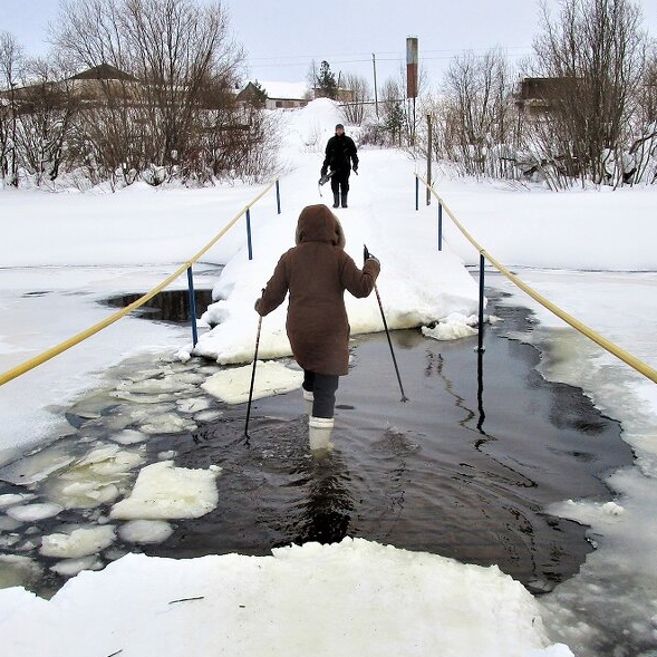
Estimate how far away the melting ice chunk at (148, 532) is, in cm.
421.5
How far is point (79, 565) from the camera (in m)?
3.877
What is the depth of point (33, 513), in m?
4.535
